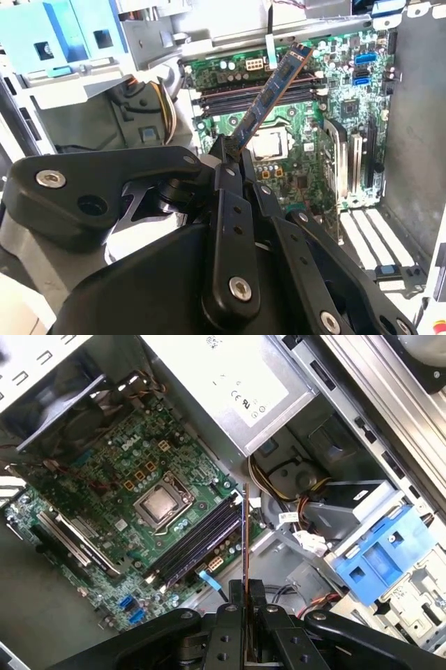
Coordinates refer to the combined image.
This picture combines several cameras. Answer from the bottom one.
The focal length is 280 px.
**Tell me how far into the scene the power supply at pixel [237, 376] sits, measured from the camera. Measure in cm.**
21.8

**Tell me how far into the scene the processor socket at pixel [162, 503] sits, measured from the camera. Measure in cm.**
35.6

**Tell me how far into the scene the point at [380, 558] sits, measured from the camera. Measure in cm.**
23.0

